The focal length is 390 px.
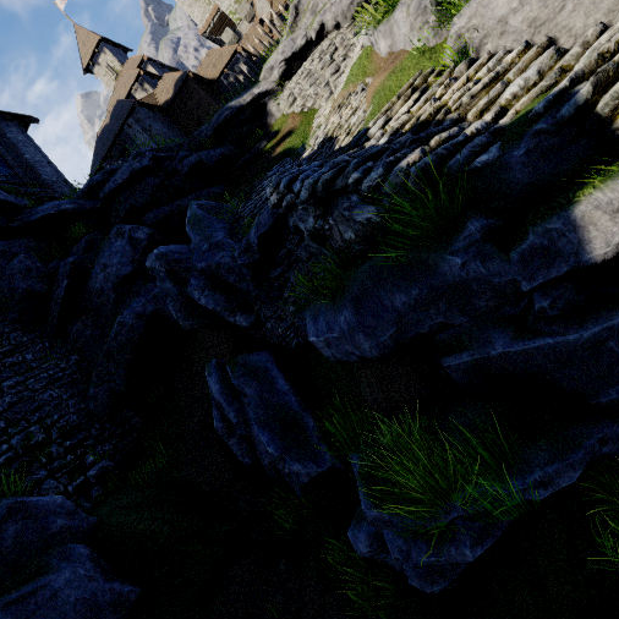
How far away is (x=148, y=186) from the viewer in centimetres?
1600

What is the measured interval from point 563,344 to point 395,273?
5.42 ft

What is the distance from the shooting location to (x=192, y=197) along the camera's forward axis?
53.8 feet

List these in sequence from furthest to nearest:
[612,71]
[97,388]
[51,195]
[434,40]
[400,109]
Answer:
[51,195] → [97,388] → [434,40] → [400,109] → [612,71]

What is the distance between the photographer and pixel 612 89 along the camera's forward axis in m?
3.22

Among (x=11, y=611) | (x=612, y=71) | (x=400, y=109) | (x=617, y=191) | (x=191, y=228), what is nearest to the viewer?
(x=617, y=191)

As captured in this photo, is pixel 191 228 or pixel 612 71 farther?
pixel 191 228

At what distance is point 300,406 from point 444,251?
4.84 meters

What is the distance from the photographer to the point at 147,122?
23.8 m

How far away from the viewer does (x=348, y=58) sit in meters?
16.8

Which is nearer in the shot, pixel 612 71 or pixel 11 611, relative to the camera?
pixel 612 71

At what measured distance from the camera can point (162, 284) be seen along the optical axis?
10801 millimetres

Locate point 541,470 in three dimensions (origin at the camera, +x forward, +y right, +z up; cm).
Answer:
(350, 191, -133)

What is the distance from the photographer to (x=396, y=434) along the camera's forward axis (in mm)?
4775

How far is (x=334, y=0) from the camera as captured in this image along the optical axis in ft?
53.1

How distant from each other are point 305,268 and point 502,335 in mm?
3487

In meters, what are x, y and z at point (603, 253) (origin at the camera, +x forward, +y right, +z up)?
(3.00, 2.13, 0.42)

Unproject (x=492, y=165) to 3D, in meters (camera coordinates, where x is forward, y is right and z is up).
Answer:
(3.90, 1.78, 1.42)

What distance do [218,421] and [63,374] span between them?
22.4 feet

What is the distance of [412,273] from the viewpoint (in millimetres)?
4189

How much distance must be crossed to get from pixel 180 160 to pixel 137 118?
10.8 metres

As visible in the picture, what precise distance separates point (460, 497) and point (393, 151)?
4.23 meters

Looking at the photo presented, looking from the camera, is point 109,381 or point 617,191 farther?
point 109,381
